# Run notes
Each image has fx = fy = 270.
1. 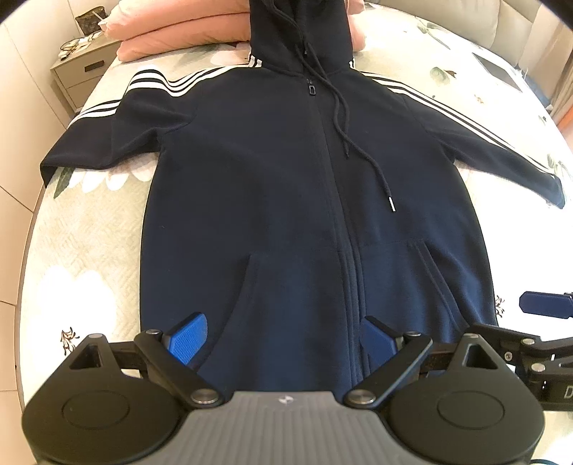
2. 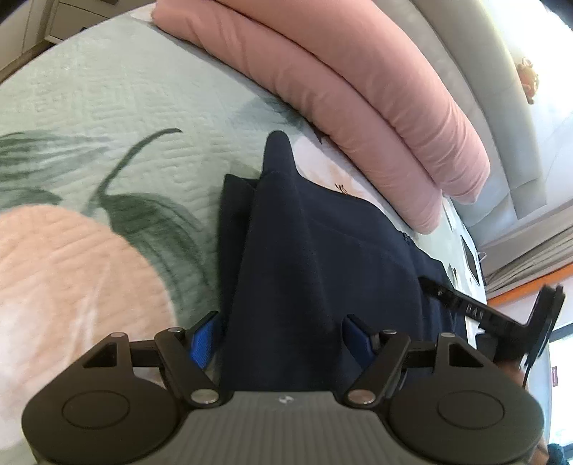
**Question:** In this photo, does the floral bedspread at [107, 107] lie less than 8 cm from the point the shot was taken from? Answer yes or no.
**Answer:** No

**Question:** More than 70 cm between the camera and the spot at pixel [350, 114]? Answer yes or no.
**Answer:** No

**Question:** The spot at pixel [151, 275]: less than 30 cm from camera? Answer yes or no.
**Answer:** Yes

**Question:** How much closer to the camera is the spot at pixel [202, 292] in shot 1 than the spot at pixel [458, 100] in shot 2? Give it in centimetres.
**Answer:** 43.7 cm

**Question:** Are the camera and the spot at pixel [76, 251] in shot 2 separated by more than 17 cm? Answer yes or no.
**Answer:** No

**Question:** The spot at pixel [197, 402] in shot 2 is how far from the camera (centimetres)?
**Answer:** ~5.4 cm

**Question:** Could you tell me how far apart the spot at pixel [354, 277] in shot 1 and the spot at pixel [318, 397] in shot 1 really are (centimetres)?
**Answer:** ~26.9 cm

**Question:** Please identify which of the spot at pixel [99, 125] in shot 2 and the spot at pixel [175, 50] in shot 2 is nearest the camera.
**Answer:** The spot at pixel [99, 125] in shot 2

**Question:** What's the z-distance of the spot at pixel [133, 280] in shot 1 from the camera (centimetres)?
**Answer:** ~29.5 cm

